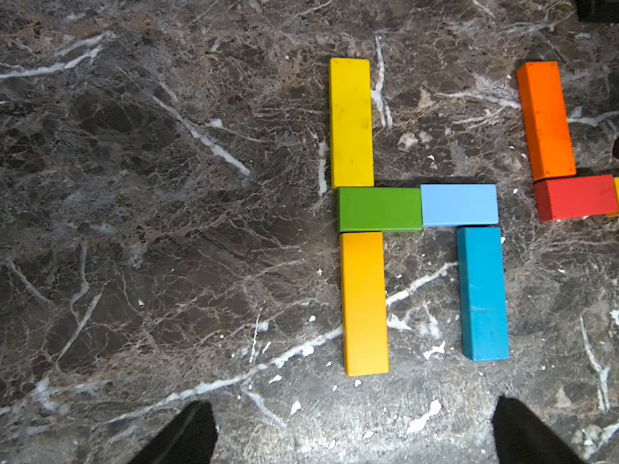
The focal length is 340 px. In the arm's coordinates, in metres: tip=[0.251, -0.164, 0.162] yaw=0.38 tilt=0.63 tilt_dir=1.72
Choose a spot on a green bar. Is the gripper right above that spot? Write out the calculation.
Green bar: pixel (372, 209)
Where the gripper would land: (315, 330)
Error right in the picture ≈ 0.039 m
Error up in the picture ≈ 0.079 m
Picture right, in the arm's axes = (cos(yaw), sin(yaw)) = (cos(0.38), sin(0.38)) = (0.929, 0.371)
Picture up, in the arm's axes = (-sin(yaw), cos(yaw)) = (-0.371, 0.929)
Move = error right * picture right + error up * picture up = 0.039 * (0.929, 0.371) + 0.079 * (-0.371, 0.929) = (0.007, 0.088) m
Target = tip + move = (0.251, -0.164) + (0.007, 0.088) = (0.258, -0.076) m
Length of the move = sqrt(0.007^2 + 0.088^2) = 0.088 m
Lined up (within 0.02 m)? 0.088 >= 0.02, so no
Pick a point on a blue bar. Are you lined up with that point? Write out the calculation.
Blue bar: pixel (479, 240)
Where the gripper would land: (315, 330)
Error right in the picture ≈ 0.121 m
Error up in the picture ≈ 0.059 m
Picture right, in the arm's axes = (cos(yaw), sin(yaw)) = (cos(0.38), sin(0.38)) = (0.929, 0.371)
Picture up, in the arm's axes = (-sin(yaw), cos(yaw)) = (-0.371, 0.929)
Move = error right * picture right + error up * picture up = 0.121 * (0.929, 0.371) + 0.059 * (-0.371, 0.929) = (0.091, 0.100) m
Target = tip + move = (0.251, -0.164) + (0.091, 0.100) = (0.342, -0.064) m
Length of the move = sqrt(0.091^2 + 0.100^2) = 0.135 m
Lined up (within 0.02 m)? 0.135 >= 0.02, so no
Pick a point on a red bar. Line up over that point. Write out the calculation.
Red bar: pixel (576, 196)
Where the gripper would land: (315, 330)
Error right in the picture ≈ 0.205 m
Error up in the picture ≈ 0.093 m
Picture right, in the arm's axes = (cos(yaw), sin(yaw)) = (cos(0.38), sin(0.38)) = (0.929, 0.371)
Picture up, in the arm's axes = (-sin(yaw), cos(yaw)) = (-0.371, 0.929)
Move = error right * picture right + error up * picture up = 0.205 * (0.929, 0.371) + 0.093 * (-0.371, 0.929) = (0.156, 0.162) m
Target = tip + move = (0.251, -0.164) + (0.156, 0.162) = (0.407, -0.002) m
Length of the move = sqrt(0.156^2 + 0.162^2) = 0.225 m
Already lined up (within 0.02 m)? 0.225 >= 0.02, so no
